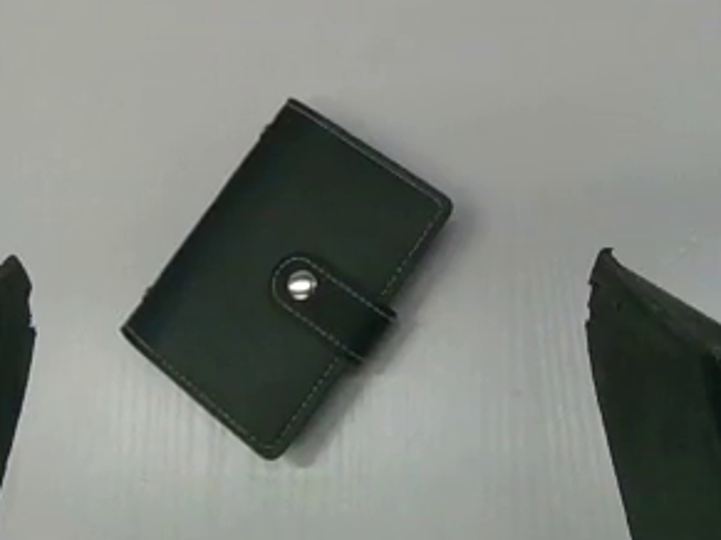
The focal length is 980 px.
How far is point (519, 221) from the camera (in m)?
0.33
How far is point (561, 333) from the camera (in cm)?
31.1
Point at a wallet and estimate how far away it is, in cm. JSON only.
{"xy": [281, 283], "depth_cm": 32.3}
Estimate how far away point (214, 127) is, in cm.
37.6
